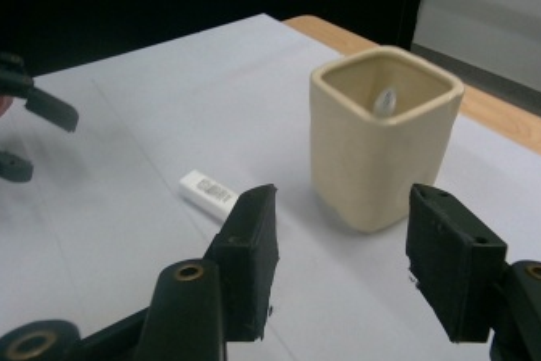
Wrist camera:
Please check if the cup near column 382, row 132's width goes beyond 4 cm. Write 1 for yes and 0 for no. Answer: 1
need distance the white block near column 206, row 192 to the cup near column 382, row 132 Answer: They're about 15.1 cm apart.
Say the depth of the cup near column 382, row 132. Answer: 19.7 cm, roughly.
